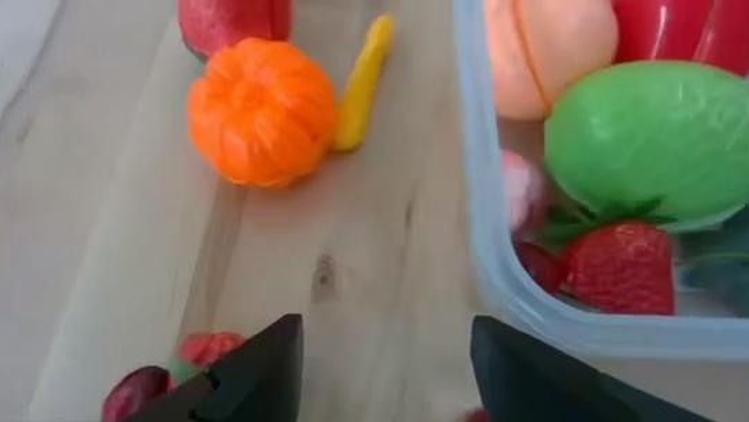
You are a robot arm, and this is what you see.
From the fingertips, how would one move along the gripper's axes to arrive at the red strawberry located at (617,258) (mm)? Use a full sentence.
The fingertips will meet the red strawberry located at (617,258) after a gripper-frame move of 70 millimeters to the right, 9 millimeters up and 28 millimeters forward.
